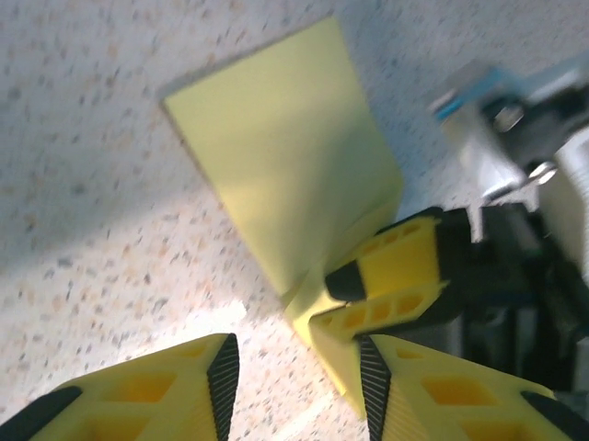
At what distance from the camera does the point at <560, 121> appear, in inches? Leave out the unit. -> 3.9
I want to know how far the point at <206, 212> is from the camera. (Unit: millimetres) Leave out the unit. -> 153
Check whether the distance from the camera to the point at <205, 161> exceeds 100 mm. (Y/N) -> Y.
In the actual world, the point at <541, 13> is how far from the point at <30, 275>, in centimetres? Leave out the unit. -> 37.6
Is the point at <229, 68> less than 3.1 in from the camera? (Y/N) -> N.
